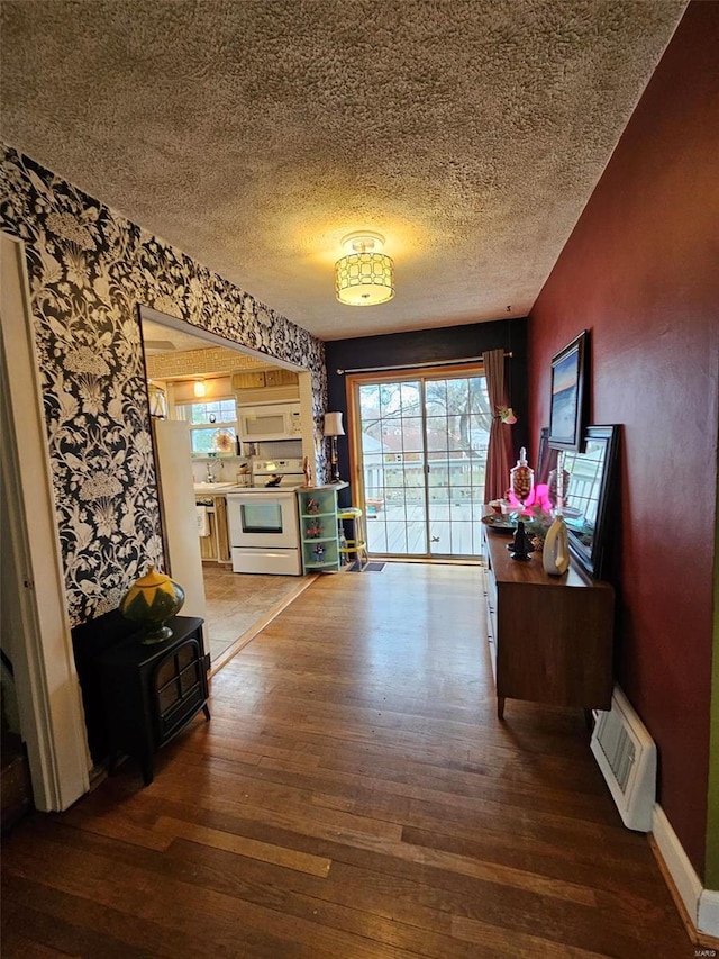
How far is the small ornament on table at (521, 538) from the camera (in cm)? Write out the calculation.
Opposite edges: (517, 521), (529, 560)
Actual span ~ 22.2 cm
Span in the image = sqrt((529 - 517)**2 + (560 - 521)**2) = 41 px
Focal length ~ 390 px
Depth = focal length * actual span / span in the image = 390 * 22.2 / 41 = 211.2 cm
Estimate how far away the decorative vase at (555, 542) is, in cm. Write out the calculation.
Opposite edges: (557, 515), (557, 577)
Actual span ~ 29.1 cm
Span in the image = 577 - 515 = 62 px
Depth = focal length * actual span / span in the image = 390 * 29.1 / 62 = 183.0 cm
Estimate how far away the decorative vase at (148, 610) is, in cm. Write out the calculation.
Opposite edges: (135, 627), (178, 584)
Actual span ~ 27.7 cm
Span in the image = sqrt((178 - 135)**2 + (627 - 584)**2) = 61 px
Depth = focal length * actual span / span in the image = 390 * 27.7 / 61 = 177.1 cm
